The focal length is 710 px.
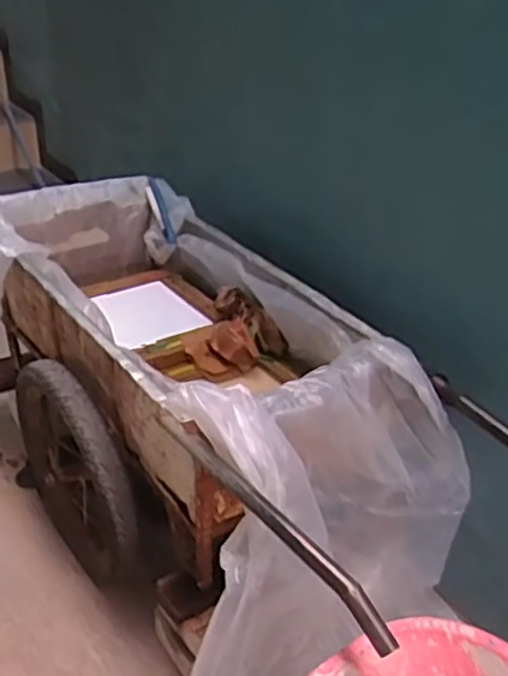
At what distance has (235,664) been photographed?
3.810ft

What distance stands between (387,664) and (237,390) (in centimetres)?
50.9

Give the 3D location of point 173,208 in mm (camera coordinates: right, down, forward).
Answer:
(-219, -334, 2047)

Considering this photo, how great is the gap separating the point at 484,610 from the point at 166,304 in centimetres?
114.3

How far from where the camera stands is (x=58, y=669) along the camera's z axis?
154.0cm

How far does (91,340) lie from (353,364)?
54.6cm

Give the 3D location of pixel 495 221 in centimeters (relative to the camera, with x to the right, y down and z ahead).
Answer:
(44.7, -20.2, 136.2)

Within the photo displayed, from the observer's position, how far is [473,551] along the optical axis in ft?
5.388

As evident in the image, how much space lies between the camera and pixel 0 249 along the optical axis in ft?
5.746

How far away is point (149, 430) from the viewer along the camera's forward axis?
55.43 inches

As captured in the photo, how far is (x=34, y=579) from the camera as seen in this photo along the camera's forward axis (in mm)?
1766

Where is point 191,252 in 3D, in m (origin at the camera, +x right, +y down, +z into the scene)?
(-0.172, -0.217, 2.047)

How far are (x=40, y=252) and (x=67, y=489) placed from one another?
59.5cm

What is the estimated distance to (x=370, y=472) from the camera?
1438 millimetres

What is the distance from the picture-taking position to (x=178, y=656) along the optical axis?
1558mm

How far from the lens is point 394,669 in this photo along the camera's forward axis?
102.3cm

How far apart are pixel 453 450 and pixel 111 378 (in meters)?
0.735
